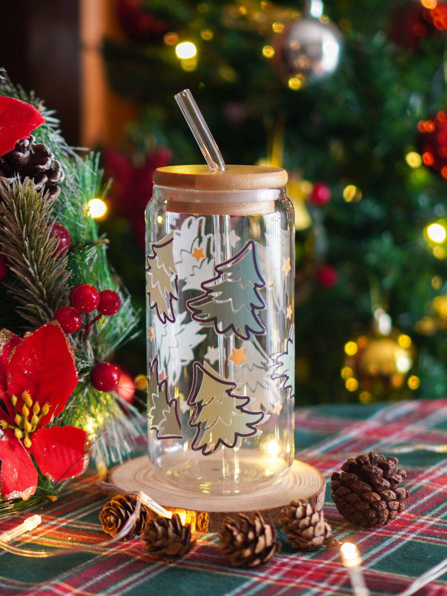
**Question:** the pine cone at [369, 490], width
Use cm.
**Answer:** 3.9 centimeters.

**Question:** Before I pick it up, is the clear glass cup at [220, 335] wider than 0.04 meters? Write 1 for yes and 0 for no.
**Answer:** 1

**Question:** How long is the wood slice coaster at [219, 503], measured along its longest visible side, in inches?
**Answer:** 4.3 inches.

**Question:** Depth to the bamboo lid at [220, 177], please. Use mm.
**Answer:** 505 millimeters.

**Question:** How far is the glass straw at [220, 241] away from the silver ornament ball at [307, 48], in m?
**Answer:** 0.337 meters.

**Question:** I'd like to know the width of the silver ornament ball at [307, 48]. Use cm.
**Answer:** 5.5 centimeters.

